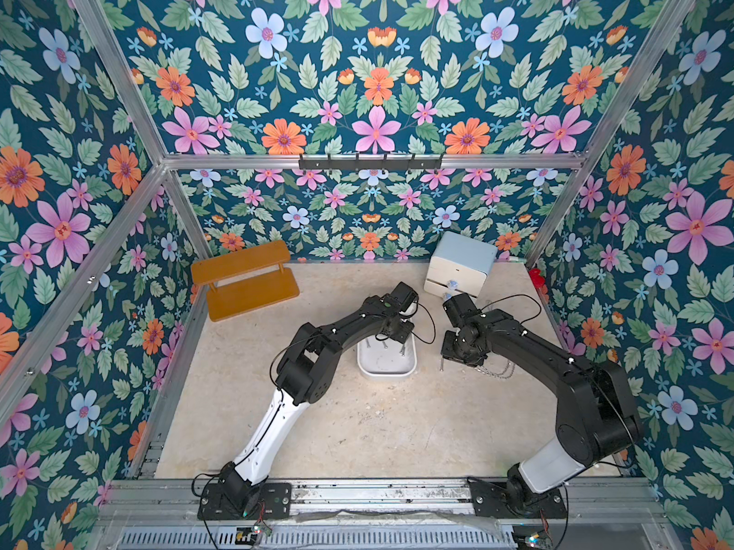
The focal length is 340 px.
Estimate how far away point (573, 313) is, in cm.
104.2
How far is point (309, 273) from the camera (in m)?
1.193
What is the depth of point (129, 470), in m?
0.838
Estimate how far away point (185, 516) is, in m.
0.732
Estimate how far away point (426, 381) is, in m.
0.937
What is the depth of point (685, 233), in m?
0.692
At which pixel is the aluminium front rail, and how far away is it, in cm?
(617, 513), 73.9 cm
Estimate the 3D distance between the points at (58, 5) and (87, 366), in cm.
71.5
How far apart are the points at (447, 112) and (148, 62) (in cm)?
72.3
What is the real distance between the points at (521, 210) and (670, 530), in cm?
87.6
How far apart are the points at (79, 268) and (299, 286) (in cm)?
60.3
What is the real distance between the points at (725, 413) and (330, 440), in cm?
78.7
